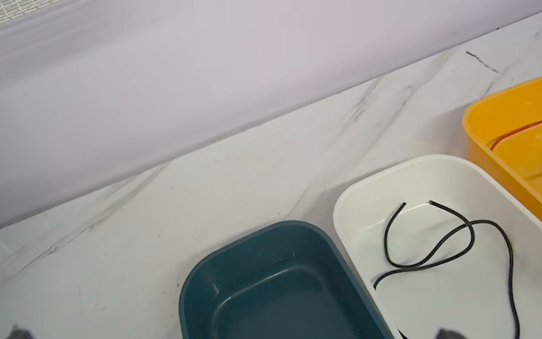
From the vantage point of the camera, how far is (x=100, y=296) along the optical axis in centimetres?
49.5

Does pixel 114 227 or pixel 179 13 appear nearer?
pixel 179 13

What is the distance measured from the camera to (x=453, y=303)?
404 mm

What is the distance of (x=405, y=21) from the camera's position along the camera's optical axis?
649 millimetres

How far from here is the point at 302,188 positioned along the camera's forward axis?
0.54 m

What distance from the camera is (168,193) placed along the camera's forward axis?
590 millimetres

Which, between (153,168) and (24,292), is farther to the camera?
(153,168)

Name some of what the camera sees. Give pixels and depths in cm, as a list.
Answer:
- teal bin [294,226]: 42.3 cm

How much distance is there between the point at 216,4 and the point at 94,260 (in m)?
0.38

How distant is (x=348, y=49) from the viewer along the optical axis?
0.65m

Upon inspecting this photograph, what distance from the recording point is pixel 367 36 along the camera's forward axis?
0.64 m

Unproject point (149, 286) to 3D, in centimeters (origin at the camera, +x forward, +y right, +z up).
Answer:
(49.0, -15.3, -13.4)

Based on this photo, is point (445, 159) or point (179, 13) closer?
point (445, 159)

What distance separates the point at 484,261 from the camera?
0.42 metres

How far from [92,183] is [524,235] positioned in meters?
0.61

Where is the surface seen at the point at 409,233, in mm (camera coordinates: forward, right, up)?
(460, 151, -64)

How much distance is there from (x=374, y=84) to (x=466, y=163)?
260 mm

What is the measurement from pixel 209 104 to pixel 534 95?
0.44 meters
